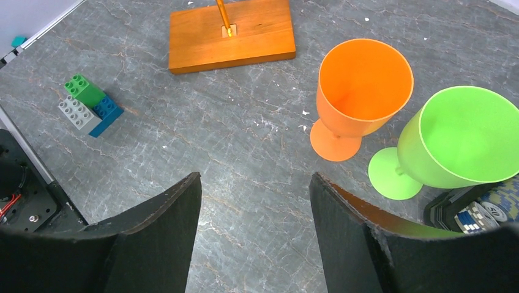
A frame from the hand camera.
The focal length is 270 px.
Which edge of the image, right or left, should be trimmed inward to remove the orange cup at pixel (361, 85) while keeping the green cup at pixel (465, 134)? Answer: left
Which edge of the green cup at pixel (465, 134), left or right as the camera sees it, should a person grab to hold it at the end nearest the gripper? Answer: left
